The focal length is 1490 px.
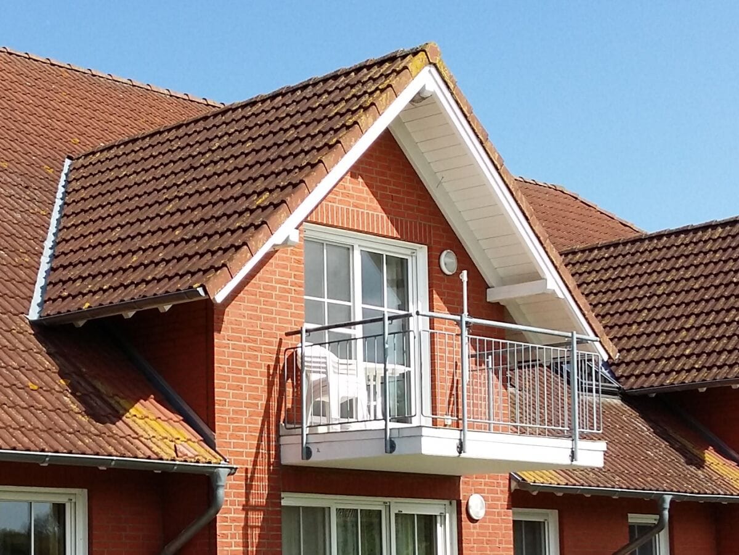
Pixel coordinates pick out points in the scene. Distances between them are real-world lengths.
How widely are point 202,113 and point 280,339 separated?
6.41 m

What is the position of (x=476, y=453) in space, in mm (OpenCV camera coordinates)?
(881, 1449, 12258)

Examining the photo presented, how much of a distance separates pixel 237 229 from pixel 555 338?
4.40 metres

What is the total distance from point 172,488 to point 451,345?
3.53 meters

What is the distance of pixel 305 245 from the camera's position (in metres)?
13.3

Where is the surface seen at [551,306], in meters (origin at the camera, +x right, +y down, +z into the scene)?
(1.81, 0.29, 14.83)

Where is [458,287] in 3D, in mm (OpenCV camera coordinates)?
(873, 100, 14586)

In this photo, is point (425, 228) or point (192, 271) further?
point (425, 228)

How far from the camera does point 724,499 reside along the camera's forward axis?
53.8 feet

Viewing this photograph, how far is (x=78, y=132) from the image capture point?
15.9 m

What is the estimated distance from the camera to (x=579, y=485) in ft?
48.1

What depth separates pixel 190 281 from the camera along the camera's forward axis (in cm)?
1143

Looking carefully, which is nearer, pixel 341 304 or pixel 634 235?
pixel 341 304

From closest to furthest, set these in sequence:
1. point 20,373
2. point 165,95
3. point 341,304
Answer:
point 20,373, point 341,304, point 165,95

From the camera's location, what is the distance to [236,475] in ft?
39.3

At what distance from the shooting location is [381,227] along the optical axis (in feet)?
45.5

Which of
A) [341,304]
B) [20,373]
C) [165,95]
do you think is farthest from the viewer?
[165,95]

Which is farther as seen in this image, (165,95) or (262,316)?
(165,95)

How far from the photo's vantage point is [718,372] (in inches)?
664

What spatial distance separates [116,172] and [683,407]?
25.4 feet

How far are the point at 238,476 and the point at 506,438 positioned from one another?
232 centimetres

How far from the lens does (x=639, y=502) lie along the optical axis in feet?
54.5

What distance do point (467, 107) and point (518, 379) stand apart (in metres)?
3.39
